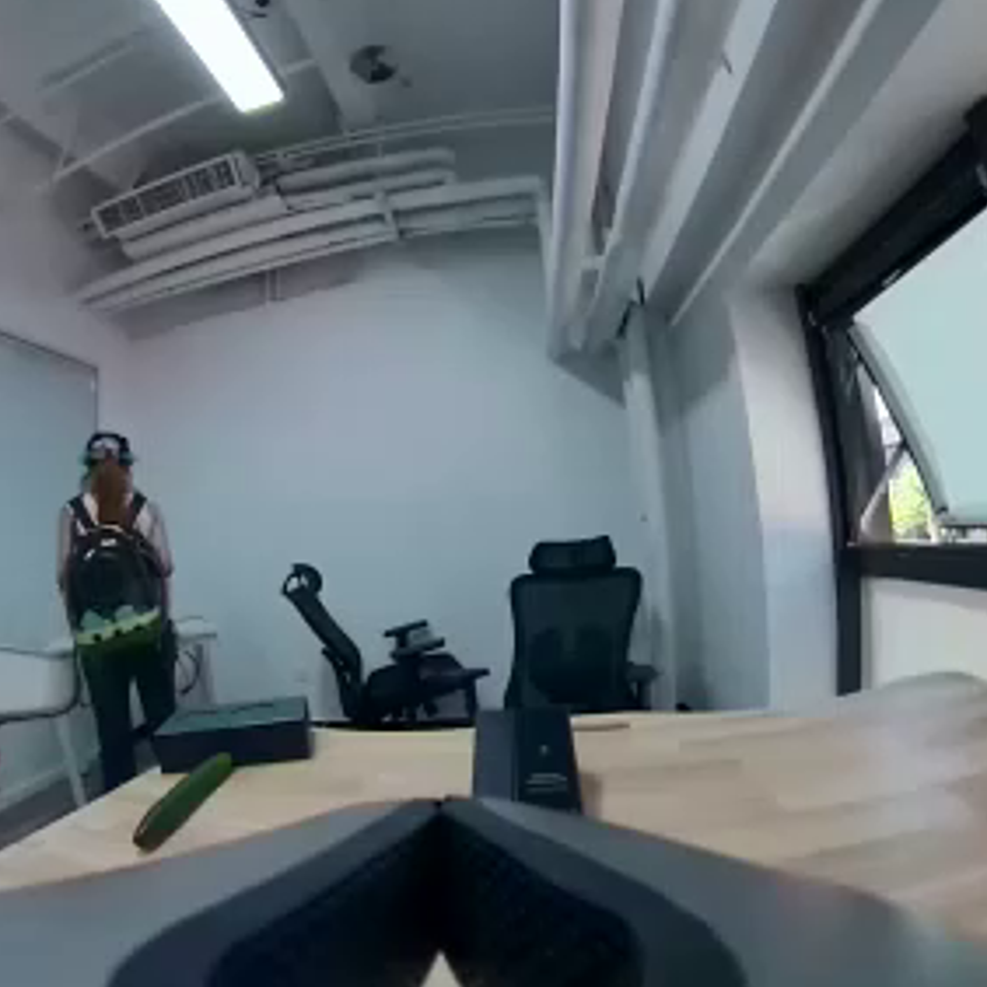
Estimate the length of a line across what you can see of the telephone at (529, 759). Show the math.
Real size ≈ 11.3 cm
Edges: (474, 759), (575, 759)
Apparent size = 575 − 474 = 101 px
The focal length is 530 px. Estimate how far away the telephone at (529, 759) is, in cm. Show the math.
Distance from the camera = focal length × real size / apparent size = 530 × 11.3 / 101 = 59.3 cm
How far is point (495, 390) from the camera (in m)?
2.672
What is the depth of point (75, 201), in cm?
252.1
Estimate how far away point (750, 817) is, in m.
0.462
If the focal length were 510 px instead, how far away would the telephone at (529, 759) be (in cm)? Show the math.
Distance from the camera = focal length × real size / apparent size = 510 × 11.3 / 101 = 57.1 cm
